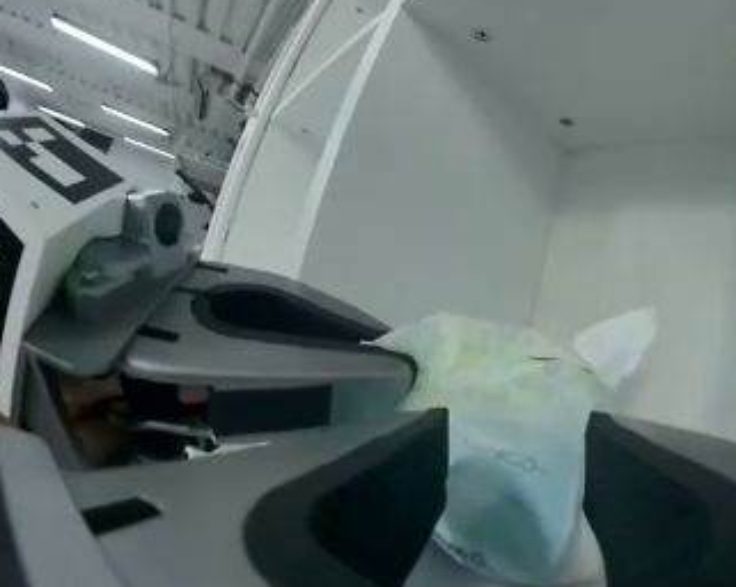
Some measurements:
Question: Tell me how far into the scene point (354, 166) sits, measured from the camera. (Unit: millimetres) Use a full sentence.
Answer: From the viewpoint of this photo, point (354, 166) is 222 mm away.

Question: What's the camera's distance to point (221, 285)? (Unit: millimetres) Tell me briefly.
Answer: Point (221, 285) is at a depth of 162 mm.

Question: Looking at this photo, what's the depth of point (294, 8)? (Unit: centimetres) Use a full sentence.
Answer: The estimated depth of point (294, 8) from the camera is 156 cm.

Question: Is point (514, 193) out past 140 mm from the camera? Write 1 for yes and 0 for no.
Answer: 1

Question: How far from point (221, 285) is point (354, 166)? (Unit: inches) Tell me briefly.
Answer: The distance separating point (354, 166) and point (221, 285) is roughly 4 in.

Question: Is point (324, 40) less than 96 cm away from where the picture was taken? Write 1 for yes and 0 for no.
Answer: 1

